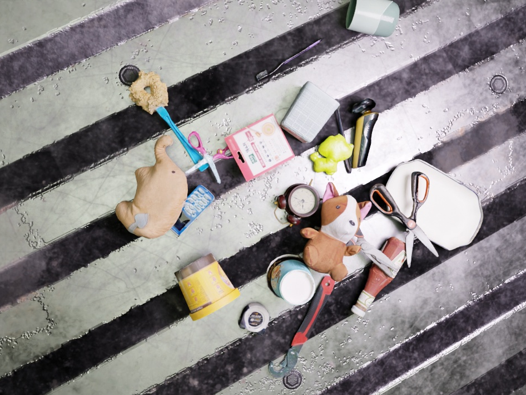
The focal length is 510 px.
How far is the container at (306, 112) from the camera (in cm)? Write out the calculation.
Edges: (324, 91), (292, 135)
Actual size parallel to the image plane ~ 12.4 cm
Apparent size = sqrt((324 - 292)**2 + (135 - 91)**2) = 54 px
Distance = focal length * actual size / apparent size = 510 * 12.4 / 54 = 117.1 cm
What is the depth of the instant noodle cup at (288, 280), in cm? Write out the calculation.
Edges: (292, 254), (292, 305)
Actual size parallel to the image plane ~ 11.5 cm
Apparent size = 305 - 254 = 51 px
Distance = focal length * actual size / apparent size = 510 * 11.5 / 51 = 115.0 cm
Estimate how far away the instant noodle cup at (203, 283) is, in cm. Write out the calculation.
Edges: (190, 316), (238, 288)
Actual size parallel to the image plane ~ 12.2 cm
Apparent size = sqrt((238 - 190)**2 + (316 - 288)**2) = 56 px
Distance = focal length * actual size / apparent size = 510 * 12.2 / 56 = 111.1 cm
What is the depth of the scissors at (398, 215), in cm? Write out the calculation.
Edges: (386, 187), (407, 266)
Actual size parallel to the image plane ~ 19.4 cm
Apparent size = sqrt((407 - 386)**2 + (266 - 187)**2) = 82 px
Distance = focal length * actual size / apparent size = 510 * 19.4 / 82 = 120.7 cm
